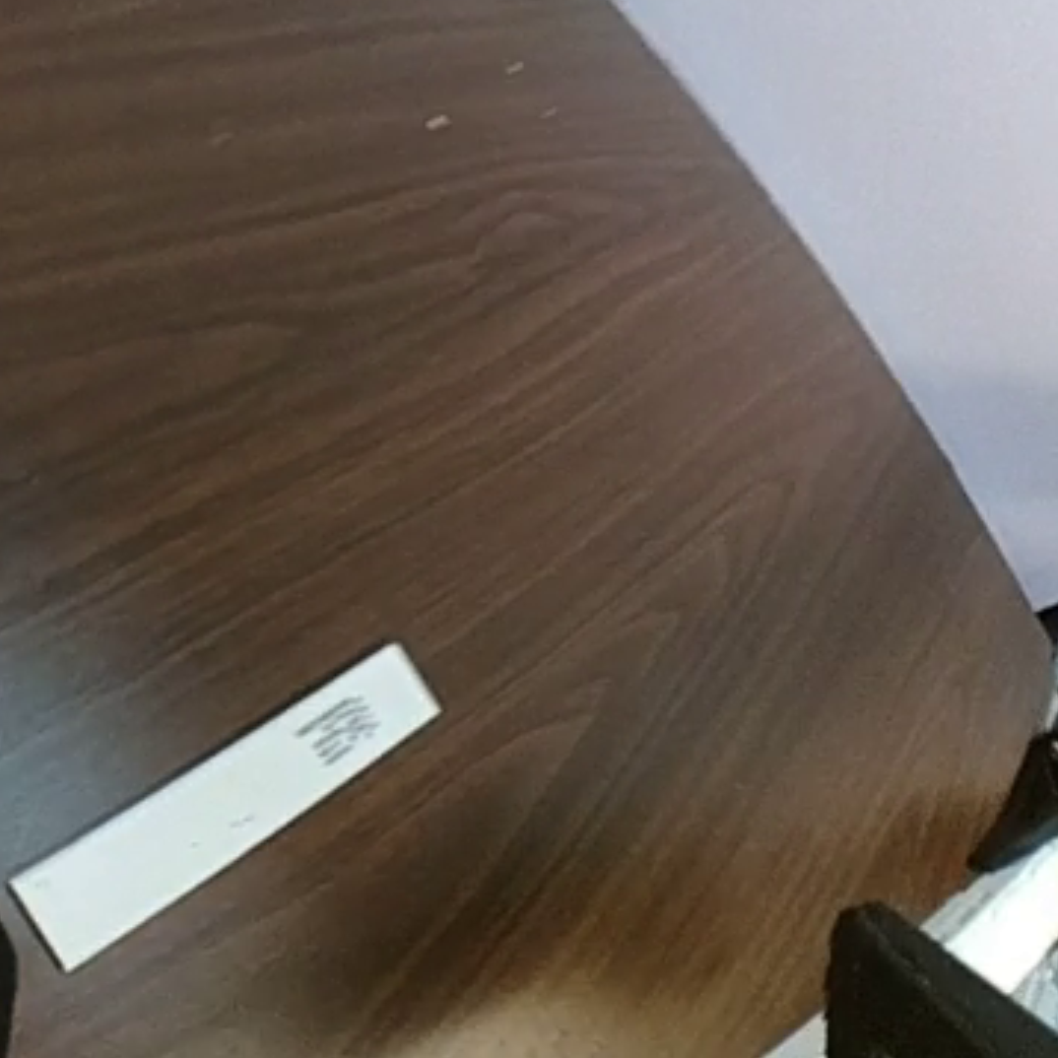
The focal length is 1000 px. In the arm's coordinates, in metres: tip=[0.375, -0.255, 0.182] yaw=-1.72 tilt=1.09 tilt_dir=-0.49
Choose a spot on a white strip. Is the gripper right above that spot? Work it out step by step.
White strip: pixel (193, 826)
Going straight down, the gripper lands at: (37, 974)
Offset right in the picture ≈ 0.040 m
Offset up in the picture ≈ 0.049 m
Picture right, in the arm's axes = (cos(yaw), sin(yaw)) = (cos(-1.72), sin(-1.72)) = (-0.149, -0.989)
Picture up, in the arm's axes = (-sin(yaw), cos(yaw)) = (0.989, -0.149)
Move = offset right × picture right + offset up × picture up = 0.040 × (-0.149, -0.989) + 0.049 × (0.989, -0.149) = (0.043, -0.047) m
Goal = tip + move = (0.375, -0.255) + (0.043, -0.047) = (0.418, -0.302) m
Length of the move = √(0.043² + (-0.047)²) = 0.064 m
Lined up (within 0.02 m)? 0.064 ≥ 0.02, so no
